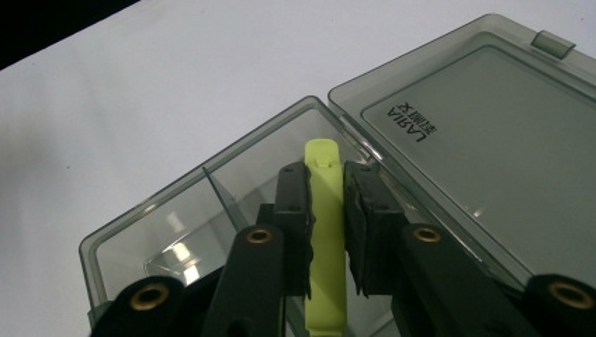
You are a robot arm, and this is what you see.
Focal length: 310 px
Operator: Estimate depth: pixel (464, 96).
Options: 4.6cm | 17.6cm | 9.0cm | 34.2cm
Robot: 17.6cm
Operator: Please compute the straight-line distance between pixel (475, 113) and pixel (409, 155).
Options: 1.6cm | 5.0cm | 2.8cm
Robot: 5.0cm
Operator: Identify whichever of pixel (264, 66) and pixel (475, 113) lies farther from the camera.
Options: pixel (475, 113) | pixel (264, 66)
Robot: pixel (264, 66)
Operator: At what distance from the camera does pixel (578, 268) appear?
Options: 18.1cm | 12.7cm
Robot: 12.7cm
